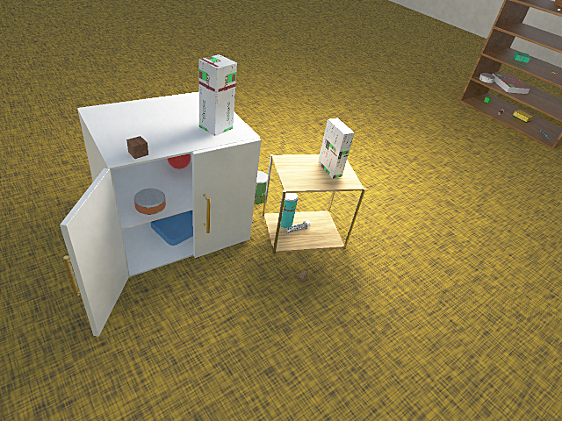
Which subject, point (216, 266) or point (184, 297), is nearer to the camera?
point (184, 297)

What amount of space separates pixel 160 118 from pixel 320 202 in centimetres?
71.6

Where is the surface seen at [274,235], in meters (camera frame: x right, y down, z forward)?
(-0.023, 0.088, 1.420)

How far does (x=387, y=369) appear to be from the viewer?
1092mm

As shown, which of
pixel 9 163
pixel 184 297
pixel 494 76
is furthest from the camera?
pixel 494 76

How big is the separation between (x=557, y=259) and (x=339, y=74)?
170.9 centimetres

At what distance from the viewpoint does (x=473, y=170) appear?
6.424 ft

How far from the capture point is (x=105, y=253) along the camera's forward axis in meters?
1.010

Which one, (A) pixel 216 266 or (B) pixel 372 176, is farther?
(B) pixel 372 176

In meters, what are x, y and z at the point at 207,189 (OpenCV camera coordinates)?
(-0.208, -0.061, 1.144)

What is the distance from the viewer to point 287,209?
1.394m

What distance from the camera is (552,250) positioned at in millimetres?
1573

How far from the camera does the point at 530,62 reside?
93.33 inches

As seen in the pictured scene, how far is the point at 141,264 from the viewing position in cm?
124.7

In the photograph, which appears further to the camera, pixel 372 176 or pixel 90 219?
pixel 372 176

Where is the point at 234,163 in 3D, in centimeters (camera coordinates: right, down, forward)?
(-13.3, -13.3, 113.9)

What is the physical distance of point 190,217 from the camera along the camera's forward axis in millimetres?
1433

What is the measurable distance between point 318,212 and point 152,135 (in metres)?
0.706

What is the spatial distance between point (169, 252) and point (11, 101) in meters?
1.253

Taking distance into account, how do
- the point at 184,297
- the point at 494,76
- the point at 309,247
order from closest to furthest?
the point at 184,297
the point at 309,247
the point at 494,76

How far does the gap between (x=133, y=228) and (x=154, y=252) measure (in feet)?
0.444

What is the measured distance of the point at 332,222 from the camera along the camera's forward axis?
4.971 ft

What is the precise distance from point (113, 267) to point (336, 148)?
2.355 feet
